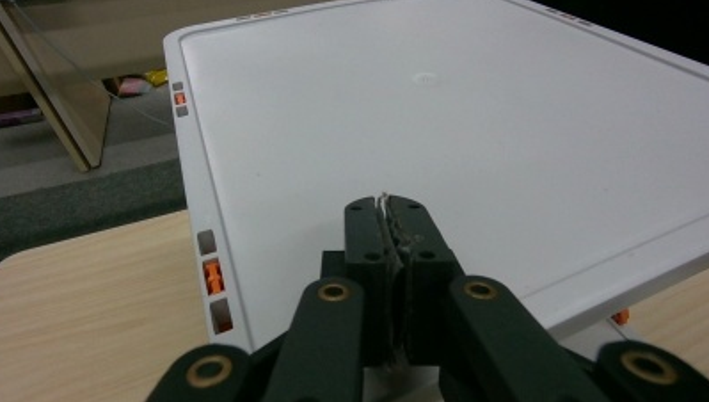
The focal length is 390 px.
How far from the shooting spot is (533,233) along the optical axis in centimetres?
12.0

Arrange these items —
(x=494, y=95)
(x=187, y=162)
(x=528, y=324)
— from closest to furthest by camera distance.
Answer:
1. (x=528, y=324)
2. (x=187, y=162)
3. (x=494, y=95)

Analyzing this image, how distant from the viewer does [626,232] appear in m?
0.117

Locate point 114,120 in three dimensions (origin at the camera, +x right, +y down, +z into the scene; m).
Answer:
(-1.039, -0.350, 1.655)

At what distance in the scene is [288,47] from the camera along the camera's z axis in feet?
0.755

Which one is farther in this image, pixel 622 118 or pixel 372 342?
pixel 622 118

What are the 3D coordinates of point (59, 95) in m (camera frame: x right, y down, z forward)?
(-0.955, -0.342, 1.233)

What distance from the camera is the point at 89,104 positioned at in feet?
4.871

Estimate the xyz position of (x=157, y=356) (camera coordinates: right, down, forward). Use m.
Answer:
(-0.137, 0.108, 0.264)

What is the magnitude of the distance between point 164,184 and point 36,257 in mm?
1092

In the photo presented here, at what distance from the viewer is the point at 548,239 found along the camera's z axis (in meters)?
0.118

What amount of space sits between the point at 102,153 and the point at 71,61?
0.389 metres

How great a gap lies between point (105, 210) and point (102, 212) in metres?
0.012

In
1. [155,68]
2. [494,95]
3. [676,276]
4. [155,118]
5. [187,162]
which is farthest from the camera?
[155,118]

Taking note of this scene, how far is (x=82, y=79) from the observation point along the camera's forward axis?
1.248 metres

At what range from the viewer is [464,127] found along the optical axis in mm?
165

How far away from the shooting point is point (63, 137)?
4.226 ft

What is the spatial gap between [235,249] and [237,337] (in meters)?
0.043

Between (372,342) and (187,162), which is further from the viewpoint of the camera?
(187,162)

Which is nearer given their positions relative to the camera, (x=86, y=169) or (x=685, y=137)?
(x=685, y=137)

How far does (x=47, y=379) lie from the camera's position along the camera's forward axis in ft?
0.831

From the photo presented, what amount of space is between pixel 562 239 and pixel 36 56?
59.64 inches

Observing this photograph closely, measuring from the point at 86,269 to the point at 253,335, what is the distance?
303 millimetres
